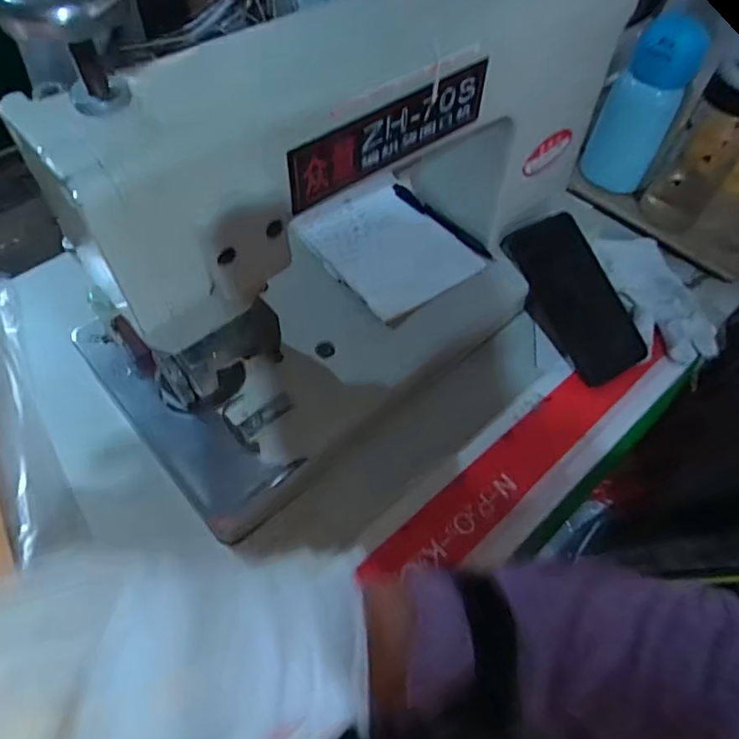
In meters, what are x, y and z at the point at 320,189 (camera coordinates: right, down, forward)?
(-0.030, -0.110, 0.338)

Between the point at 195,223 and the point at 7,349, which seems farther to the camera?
the point at 7,349

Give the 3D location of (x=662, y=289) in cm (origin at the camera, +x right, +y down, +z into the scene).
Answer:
(30.9, -8.5, 58.5)

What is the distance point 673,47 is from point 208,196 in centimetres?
53.3

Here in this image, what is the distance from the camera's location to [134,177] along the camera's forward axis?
0.254 meters

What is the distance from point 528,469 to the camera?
0.483 metres

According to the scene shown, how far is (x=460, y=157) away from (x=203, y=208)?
331mm

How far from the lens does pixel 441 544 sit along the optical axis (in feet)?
1.468

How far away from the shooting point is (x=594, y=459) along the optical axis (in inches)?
19.62

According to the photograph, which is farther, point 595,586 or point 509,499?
point 509,499

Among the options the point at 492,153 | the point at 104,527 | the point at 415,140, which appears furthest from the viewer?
the point at 492,153

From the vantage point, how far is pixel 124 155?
256mm

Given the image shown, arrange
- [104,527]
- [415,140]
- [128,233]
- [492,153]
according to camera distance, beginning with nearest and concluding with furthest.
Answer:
[128,233]
[415,140]
[104,527]
[492,153]

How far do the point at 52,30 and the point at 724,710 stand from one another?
400 mm

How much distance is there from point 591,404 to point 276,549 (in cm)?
32.1

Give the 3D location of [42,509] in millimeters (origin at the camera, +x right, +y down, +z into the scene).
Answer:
(-266, 114, 450)

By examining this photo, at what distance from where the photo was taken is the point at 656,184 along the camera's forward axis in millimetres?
636

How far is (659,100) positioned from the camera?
2.023 feet

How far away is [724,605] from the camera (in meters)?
0.261

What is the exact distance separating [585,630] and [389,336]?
302mm

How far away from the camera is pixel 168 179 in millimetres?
262

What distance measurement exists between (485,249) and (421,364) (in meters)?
0.149
